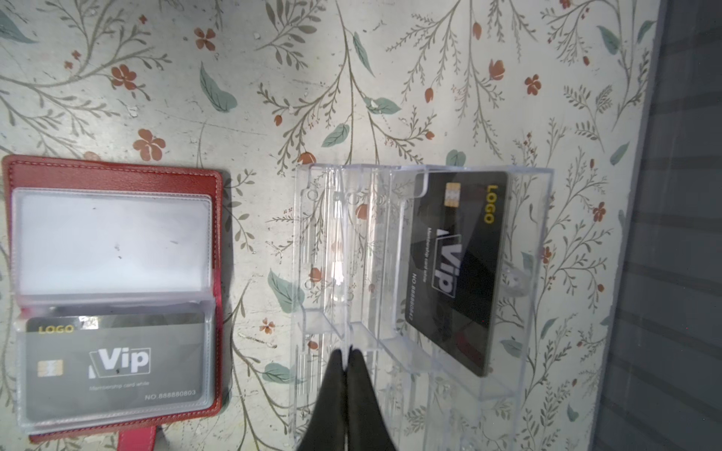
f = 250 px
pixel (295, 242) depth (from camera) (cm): 18.2
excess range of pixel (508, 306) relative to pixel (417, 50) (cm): 5.5
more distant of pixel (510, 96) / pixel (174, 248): pixel (510, 96)
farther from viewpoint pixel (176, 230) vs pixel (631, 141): pixel (631, 141)
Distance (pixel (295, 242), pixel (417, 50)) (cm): 15.9
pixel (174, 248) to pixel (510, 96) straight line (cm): 27.3
